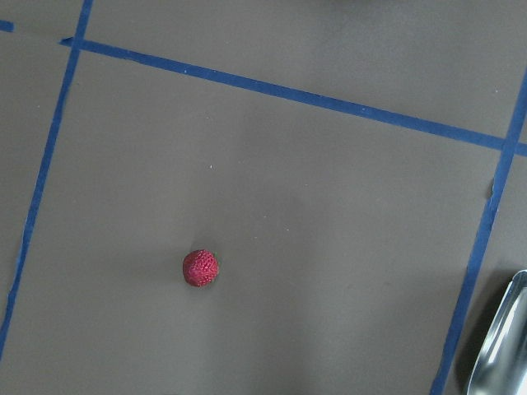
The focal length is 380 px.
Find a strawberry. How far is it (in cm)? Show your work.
Position in the image: (200, 263)
Edges: (194, 251), (205, 284)
Apparent size = √((205 - 194)² + (284 - 251)²) = 35 px
Actual size ≈ 3.0 cm
Depth = focal length × actual size / apparent size = 380 × 3.0 / 35 = 32.6 cm
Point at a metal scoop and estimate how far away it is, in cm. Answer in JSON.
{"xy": [500, 368], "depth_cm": 30.1}
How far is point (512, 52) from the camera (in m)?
0.311
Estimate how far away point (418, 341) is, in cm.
32.1
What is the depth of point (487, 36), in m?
0.314
